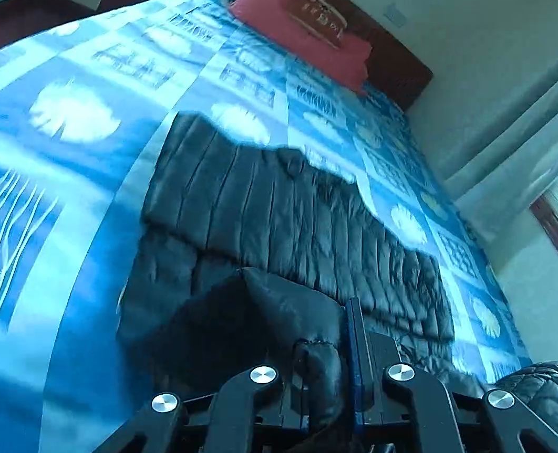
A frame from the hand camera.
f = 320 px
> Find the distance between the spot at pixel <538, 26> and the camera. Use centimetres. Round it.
About 102 cm
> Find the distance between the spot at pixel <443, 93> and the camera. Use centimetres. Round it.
About 163 cm
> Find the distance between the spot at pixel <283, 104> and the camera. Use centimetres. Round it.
About 82 cm
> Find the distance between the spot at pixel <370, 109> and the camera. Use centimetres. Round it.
About 146 cm
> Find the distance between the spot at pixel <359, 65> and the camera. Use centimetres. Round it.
About 152 cm
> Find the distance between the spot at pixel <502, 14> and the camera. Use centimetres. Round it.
About 132 cm
